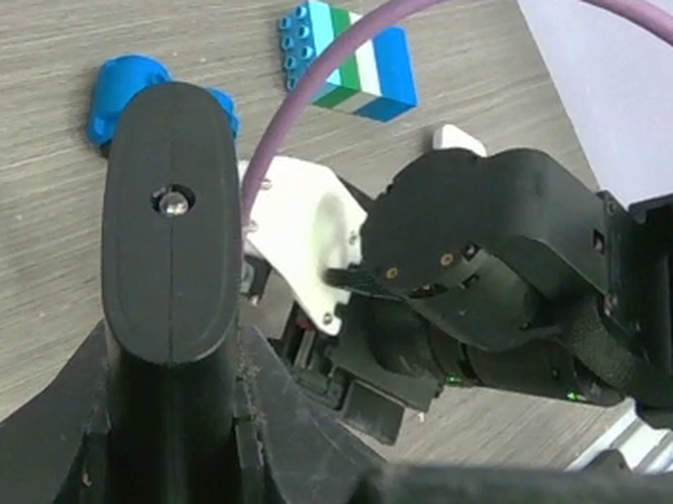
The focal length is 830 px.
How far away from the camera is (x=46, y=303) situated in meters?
0.417

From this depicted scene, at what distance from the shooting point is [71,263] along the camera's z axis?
432 millimetres

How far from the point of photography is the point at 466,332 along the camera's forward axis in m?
0.302

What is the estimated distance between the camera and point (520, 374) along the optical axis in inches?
13.46

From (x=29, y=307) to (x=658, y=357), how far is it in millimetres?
285

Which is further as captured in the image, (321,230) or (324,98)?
(324,98)

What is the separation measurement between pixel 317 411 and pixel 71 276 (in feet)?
1.181

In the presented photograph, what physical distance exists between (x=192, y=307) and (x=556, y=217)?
21.5 centimetres

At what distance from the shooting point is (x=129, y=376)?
7.9 cm

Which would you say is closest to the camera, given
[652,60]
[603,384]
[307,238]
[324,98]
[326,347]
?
[603,384]

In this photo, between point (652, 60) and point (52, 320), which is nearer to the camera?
point (52, 320)

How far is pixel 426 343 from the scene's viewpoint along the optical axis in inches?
14.61

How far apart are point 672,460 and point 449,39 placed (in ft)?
1.363

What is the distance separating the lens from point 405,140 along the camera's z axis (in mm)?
661

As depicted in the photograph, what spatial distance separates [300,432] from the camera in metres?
0.092

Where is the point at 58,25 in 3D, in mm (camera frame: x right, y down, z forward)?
(-164, -134, 466)

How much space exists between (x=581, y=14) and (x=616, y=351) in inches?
23.97

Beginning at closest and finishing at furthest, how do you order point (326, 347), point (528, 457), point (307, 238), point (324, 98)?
point (307, 238) → point (326, 347) → point (324, 98) → point (528, 457)

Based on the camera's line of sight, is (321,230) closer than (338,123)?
Yes

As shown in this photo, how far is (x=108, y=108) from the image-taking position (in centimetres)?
44.7

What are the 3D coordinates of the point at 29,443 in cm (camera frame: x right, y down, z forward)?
(-3.2, 2.0, 8.3)

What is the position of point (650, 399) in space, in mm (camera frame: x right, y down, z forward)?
(104, 50, 303)

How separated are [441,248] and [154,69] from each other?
0.248m
